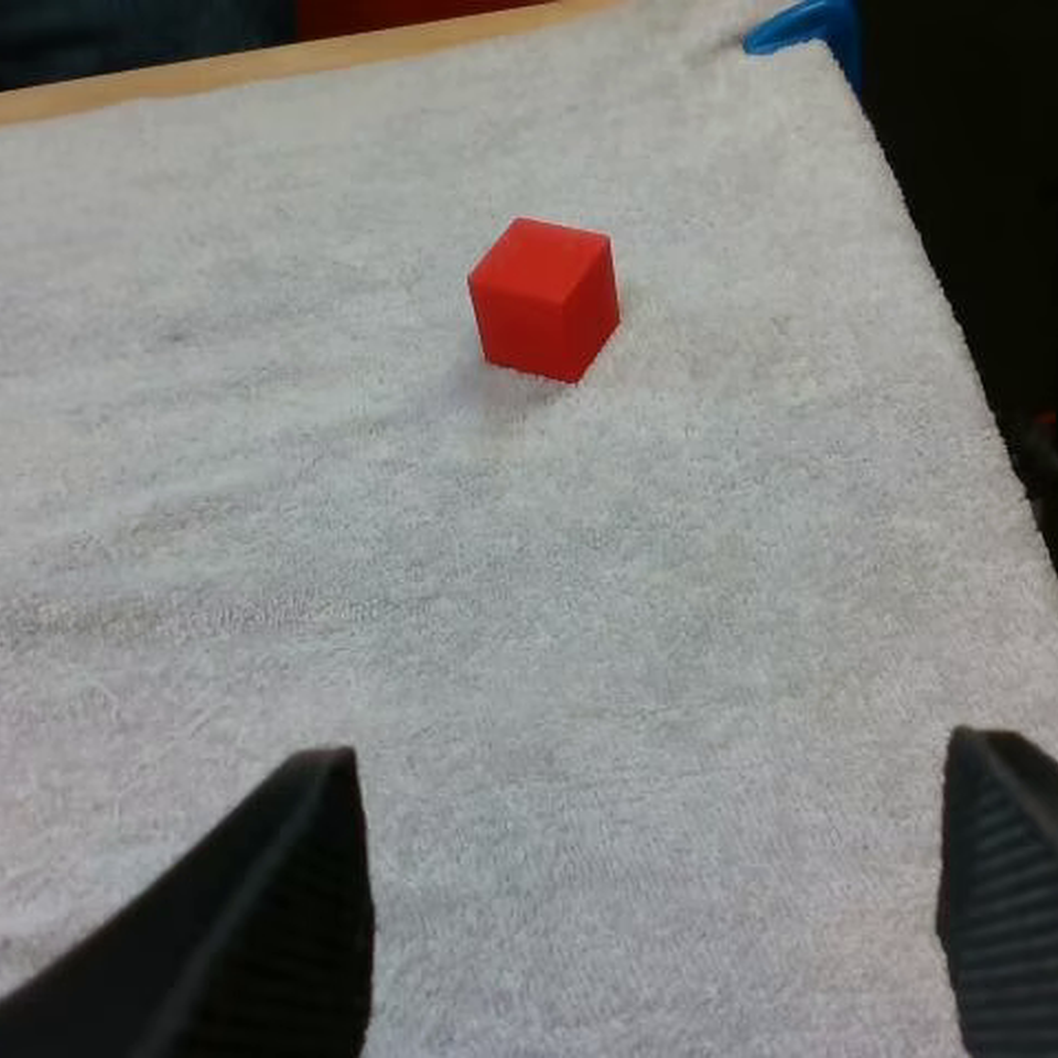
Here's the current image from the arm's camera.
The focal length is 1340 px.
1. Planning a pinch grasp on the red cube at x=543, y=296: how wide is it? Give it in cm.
6 cm
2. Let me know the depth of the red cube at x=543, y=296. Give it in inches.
19 in
